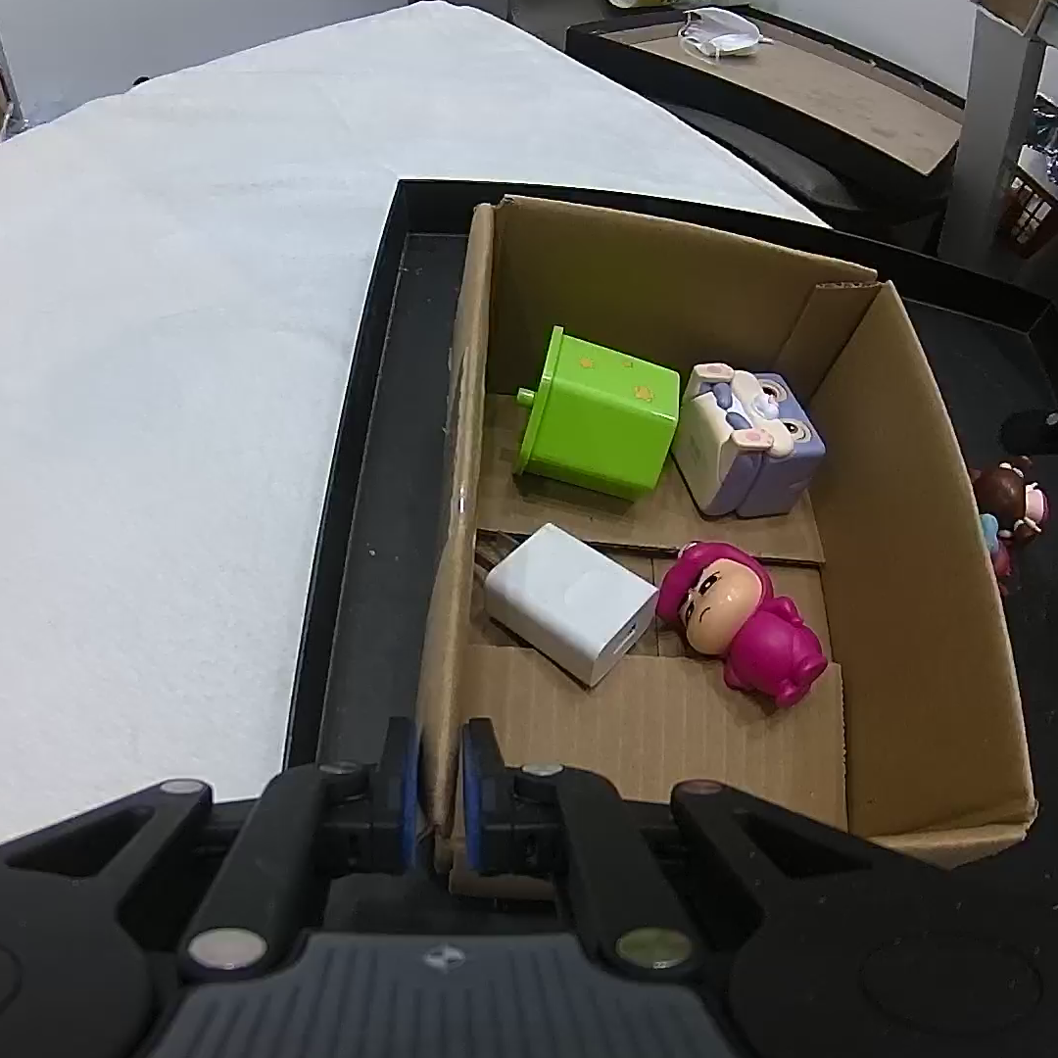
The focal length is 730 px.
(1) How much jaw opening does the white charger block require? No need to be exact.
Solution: roughly 5 centimeters
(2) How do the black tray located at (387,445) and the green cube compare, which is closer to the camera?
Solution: the green cube
